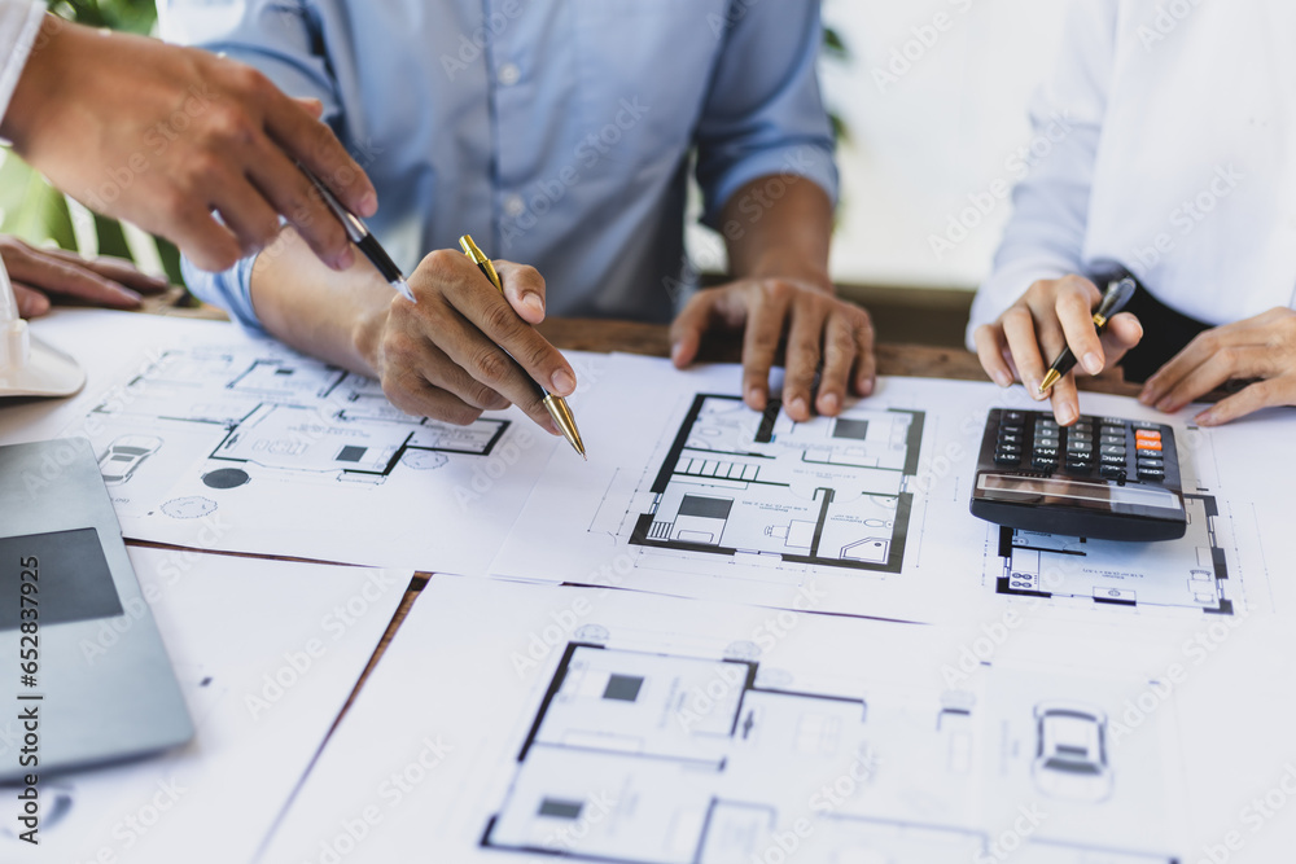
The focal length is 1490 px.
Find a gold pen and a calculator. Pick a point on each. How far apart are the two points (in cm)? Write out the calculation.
Gold pen: pixel (550, 398), depth: about 80.5 cm
Calculator: pixel (1078, 476), depth: about 78.5 cm
Difference across the image: about 28.3 cm
Depth difference = 80.5 - 78.5 = 2.0 cm
Straight-line distance = sqrt(difference across the image^2 + depth difference^2) = sqrt(28.3^2 + 2.0^2) = 28.4 cm
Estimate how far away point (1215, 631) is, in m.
0.695
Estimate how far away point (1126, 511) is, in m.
0.740
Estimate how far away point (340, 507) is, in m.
0.800
